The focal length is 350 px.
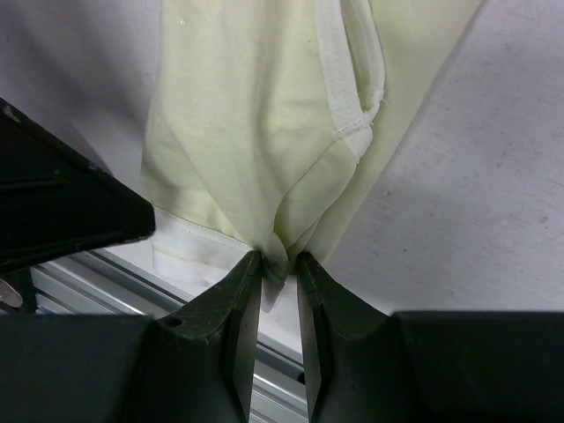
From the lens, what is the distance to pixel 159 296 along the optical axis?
210 mm

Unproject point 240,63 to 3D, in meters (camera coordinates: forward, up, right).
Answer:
(0.114, 0.048, -0.013)

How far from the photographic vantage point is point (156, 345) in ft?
0.124

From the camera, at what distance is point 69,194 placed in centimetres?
11.4

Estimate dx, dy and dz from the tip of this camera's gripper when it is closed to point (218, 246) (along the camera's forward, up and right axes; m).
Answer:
(0.007, 0.003, -0.025)

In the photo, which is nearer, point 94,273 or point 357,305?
point 357,305

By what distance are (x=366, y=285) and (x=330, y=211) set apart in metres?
0.039

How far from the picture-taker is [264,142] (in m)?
0.127

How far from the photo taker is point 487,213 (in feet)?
0.379

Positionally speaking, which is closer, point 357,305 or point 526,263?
point 357,305

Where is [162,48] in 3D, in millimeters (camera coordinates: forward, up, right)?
(121, 57, -41)

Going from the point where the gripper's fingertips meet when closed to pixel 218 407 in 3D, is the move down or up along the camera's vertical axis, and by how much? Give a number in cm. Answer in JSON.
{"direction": "down", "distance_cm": 1.8}

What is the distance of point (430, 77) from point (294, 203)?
61 millimetres

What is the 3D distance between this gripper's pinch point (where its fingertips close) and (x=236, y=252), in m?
0.018

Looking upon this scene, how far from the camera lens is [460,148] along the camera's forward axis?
0.109 meters

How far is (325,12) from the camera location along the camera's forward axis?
0.326 ft

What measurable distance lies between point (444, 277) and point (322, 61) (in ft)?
0.300

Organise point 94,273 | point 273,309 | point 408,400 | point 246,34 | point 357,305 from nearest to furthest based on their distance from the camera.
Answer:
point 408,400 < point 357,305 < point 246,34 < point 273,309 < point 94,273

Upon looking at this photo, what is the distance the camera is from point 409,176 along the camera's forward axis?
0.119m

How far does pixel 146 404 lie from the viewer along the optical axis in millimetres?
36

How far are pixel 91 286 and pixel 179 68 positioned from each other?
0.562ft

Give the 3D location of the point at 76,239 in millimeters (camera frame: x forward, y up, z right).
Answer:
(115, -10, -68)

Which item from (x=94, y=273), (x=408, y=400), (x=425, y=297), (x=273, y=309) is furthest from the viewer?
(x=94, y=273)

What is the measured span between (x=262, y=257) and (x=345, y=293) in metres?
0.056

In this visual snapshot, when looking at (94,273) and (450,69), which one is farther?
(94,273)

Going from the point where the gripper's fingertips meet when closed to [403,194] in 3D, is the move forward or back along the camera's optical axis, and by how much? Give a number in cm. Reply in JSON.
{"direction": "back", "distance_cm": 2.7}

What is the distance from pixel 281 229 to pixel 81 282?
16.7cm
